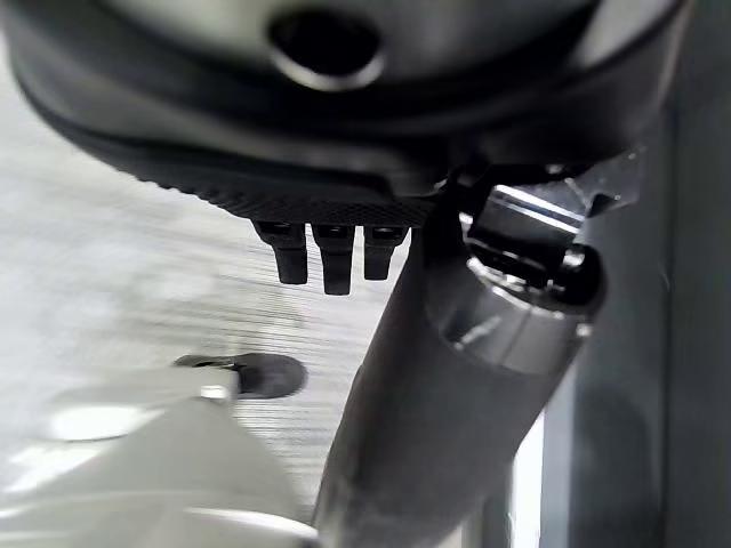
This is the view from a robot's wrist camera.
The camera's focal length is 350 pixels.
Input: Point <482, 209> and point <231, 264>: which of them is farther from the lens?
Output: Point <231, 264>.
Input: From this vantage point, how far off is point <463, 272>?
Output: ~3.1 inches.
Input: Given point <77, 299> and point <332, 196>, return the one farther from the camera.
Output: Point <77, 299>.
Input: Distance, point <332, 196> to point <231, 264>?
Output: ~20.4 inches.
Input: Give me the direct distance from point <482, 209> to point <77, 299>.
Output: ~24.0 inches.
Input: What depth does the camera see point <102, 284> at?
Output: ~19.6 inches.
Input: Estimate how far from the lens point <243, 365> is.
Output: ~21.1 inches.
